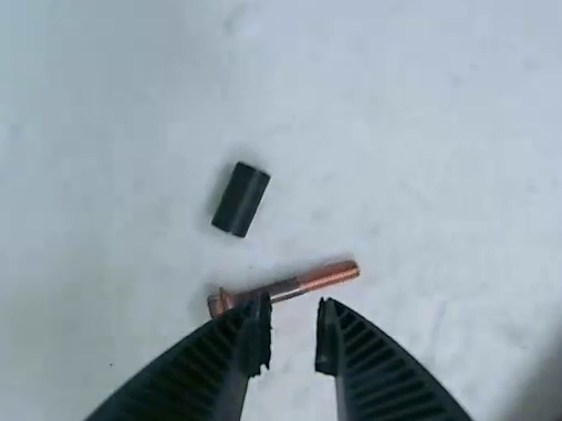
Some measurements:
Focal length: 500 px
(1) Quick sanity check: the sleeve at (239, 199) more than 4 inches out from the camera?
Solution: yes
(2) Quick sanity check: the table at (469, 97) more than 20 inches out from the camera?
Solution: no
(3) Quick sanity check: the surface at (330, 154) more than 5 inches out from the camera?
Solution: yes
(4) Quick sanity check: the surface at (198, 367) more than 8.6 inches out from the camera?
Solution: no
